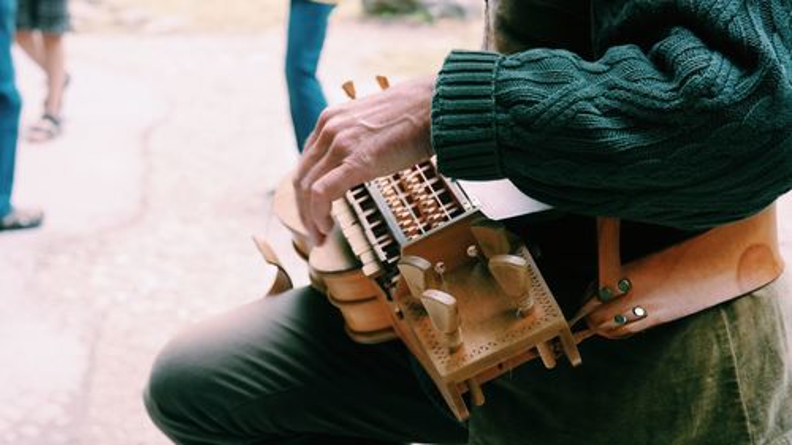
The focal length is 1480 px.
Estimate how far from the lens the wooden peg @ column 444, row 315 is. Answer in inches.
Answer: The wooden peg @ column 444, row 315 sits 43.9 in from the camera.
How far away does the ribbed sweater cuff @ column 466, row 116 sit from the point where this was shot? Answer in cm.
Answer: The distance between the lens and the ribbed sweater cuff @ column 466, row 116 is 106.9 cm.
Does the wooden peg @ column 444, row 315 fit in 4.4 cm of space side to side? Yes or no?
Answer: yes
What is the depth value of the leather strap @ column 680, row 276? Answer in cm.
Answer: From the lens, the leather strap @ column 680, row 276 is about 115.8 cm away.
